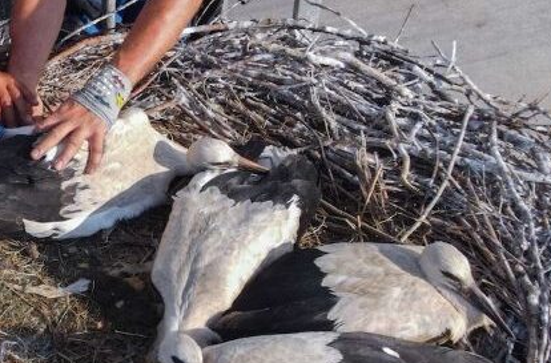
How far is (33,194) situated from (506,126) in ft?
5.35

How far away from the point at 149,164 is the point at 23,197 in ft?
1.54

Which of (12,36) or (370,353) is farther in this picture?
(12,36)

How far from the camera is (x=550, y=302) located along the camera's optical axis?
3603 millimetres

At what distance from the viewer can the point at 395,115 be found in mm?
4148

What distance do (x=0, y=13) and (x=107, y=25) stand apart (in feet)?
1.76

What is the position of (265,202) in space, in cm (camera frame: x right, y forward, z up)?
(-3, 366, -7)

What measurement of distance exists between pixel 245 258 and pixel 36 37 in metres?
1.13

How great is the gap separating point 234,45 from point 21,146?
99 cm

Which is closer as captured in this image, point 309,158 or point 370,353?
point 370,353

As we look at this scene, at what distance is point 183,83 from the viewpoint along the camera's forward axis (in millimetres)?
4278

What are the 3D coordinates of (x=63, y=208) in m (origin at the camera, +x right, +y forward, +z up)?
(-0.68, 3.66, -0.08)

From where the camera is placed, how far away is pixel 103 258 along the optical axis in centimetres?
384

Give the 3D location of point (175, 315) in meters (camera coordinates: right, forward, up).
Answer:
(-0.30, 3.48, -0.41)

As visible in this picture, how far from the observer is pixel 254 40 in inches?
168

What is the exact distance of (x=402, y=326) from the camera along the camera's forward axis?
3442 millimetres

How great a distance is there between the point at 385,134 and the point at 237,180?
654mm

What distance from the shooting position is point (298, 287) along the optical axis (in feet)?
11.4

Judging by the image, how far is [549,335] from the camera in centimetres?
353

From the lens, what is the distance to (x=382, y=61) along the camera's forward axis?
4375mm

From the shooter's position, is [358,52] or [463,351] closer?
[463,351]
